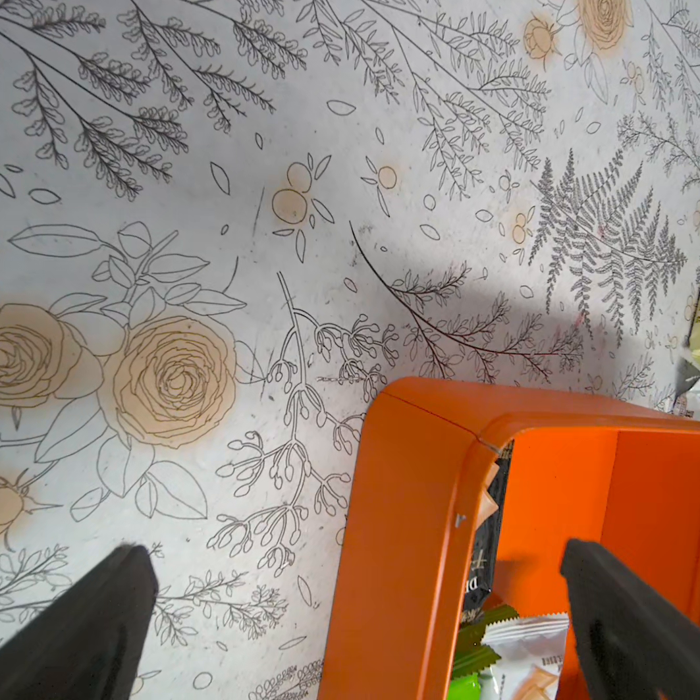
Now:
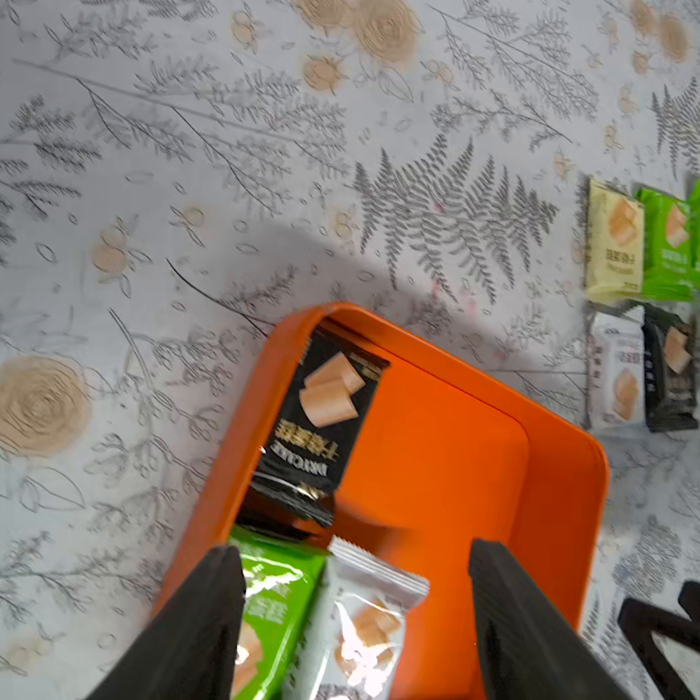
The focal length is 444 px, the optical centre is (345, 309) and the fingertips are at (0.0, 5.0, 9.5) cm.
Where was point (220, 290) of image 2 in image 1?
[395, 275]
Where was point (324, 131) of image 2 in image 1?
[527, 111]
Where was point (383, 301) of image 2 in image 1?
[535, 324]
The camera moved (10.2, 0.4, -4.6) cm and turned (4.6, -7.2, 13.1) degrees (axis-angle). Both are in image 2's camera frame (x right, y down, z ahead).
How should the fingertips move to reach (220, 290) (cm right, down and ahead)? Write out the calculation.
Same point in image 1: (395, 275)
Lens distortion: small
With the camera's turn undone = (395, 275) rotated by (-4.6, 7.2, -13.1) degrees = (447, 293)
Parallax in x = 447 − 220 = 227 px
Pixels from centre = 447 − 345 = 102 px
Depth = (focal length × move right − pixels from centre × move ahead) ÷ parallax = (444 × 10.2 − 102 × (-4.6)) ÷ 227 = (4528.8 − (-469.2)) ÷ 227 = 4998 ÷ 227 = 22.0 cm
Right of the camera = (x − centre x) × depth ÷ focal length = (220 − 345) × 22.0 ÷ 444 = -6.2 cm
Down from the camera = (y − centre y) × depth ÷ focal length = (290 − 309) × 22.0 ÷ 444 = -0.9 cm
From the fingertips = (right, down, depth) − fingertips = (-6.2, -0.9, 22.0) − (0.0, 5.0, 9.5) = (-6.2, -5.9, 12.5) cm
Between the fingers? no
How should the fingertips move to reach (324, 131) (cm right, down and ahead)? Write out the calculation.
Same point in image 1: (527, 111)
Lens distortion: small
With the camera's turn undone = (527, 111) rotated by (-4.6, 7.2, -13.1) degrees = (539, 100)
Parallax in x = 539 − 324 = 215 px
Pixels from centre = 539 − 345 = 194 px
Depth = (focal length × move right − pixels from centre × move ahead) ÷ parallax = (444 × 10.2 − 194 × (-4.6)) ÷ 215 = (4528.8 − (-892.4)) ÷ 215 = 5421.2 ÷ 215 = 25.2 cm
Right of the camera ≈ -1.2 cm
Down from the camera ≈ -9.5 cm
From the fingertips = (right, down, depth) − fingertips = (-1.2, -9.5, 25.2) − (0.0, 5.0, 9.5) = (-1.2, -14.5, 15.7) cm
Between the fingers? no
